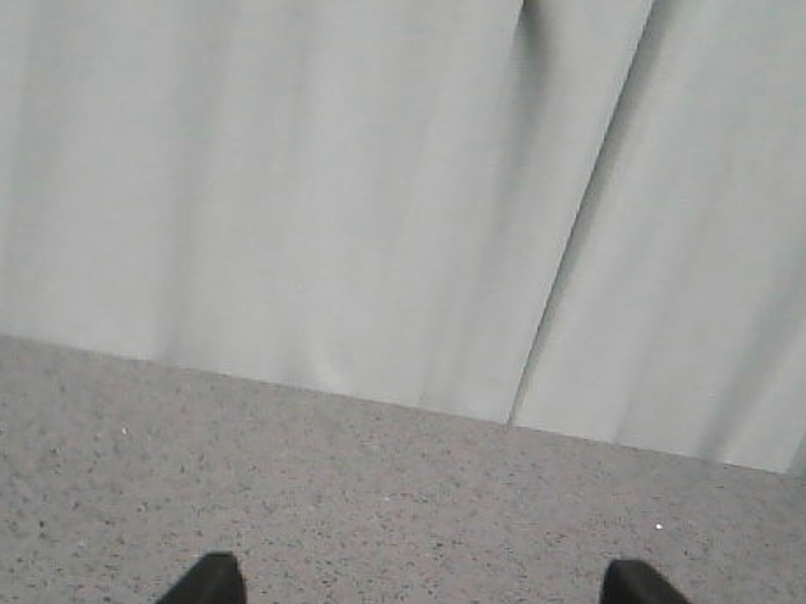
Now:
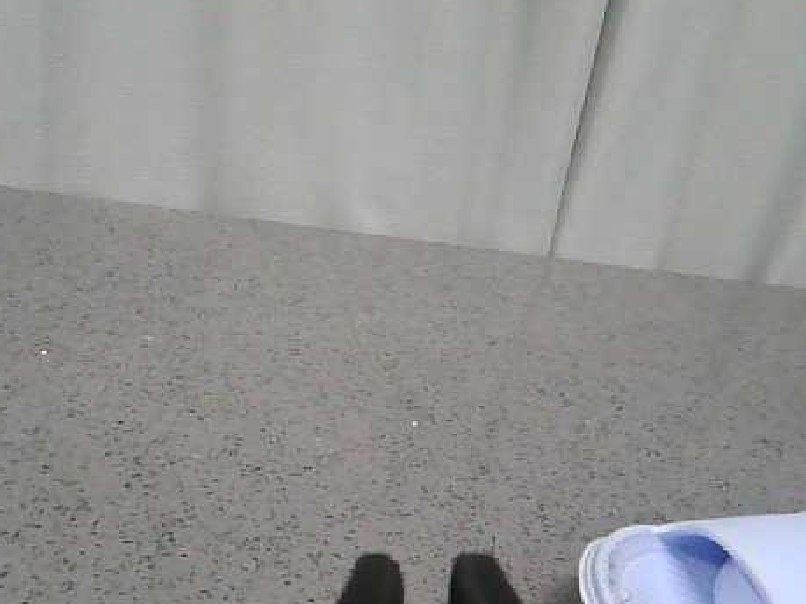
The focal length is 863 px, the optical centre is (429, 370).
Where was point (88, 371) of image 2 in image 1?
[11, 591]
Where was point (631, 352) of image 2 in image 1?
[578, 556]
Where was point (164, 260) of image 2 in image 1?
[112, 431]
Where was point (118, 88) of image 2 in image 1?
[86, 243]
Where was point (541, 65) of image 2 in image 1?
[515, 247]
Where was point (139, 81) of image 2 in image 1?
[109, 238]
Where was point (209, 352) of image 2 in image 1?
[143, 561]
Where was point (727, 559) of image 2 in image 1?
out of view
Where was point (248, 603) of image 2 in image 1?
out of view
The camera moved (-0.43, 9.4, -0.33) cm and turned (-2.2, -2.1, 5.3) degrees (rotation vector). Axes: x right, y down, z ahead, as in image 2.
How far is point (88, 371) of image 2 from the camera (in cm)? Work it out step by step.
Same point in image 1: (11, 591)
Lens distortion: small
Without the rotation = (11, 591) rotated by (2.2, 2.1, -5.3) degrees = (73, 588)
Disparity in y = 588 - 371 = 217 px
Pixels from centre = 588 - 370 = 218 px
Depth = (focal length · move down - pixels from centre · move ahead) / disparity = (863 · 9.4 - 218 · (-0.33)) / 217 = (8112.2 - (-71.94)) / 217 = 8184.14 / 217 = 37.7 cm
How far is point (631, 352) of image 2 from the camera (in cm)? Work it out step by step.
Same point in image 1: (578, 556)
Lens distortion: small
Without the rotation = (578, 556) rotated by (2.2, 2.1, -5.3) degrees = (625, 507)
Disparity in y = 507 - 352 = 155 px
Pixels from centre = 507 - 370 = 137 px
Depth = (focal length · move down - pixels from centre · move ahead) / disparity = (863 · 9.4 - 137 · (-0.33)) / 155 = (8112.2 - (-45.21)) / 155 = 8157.41 / 155 = 52.6 cm
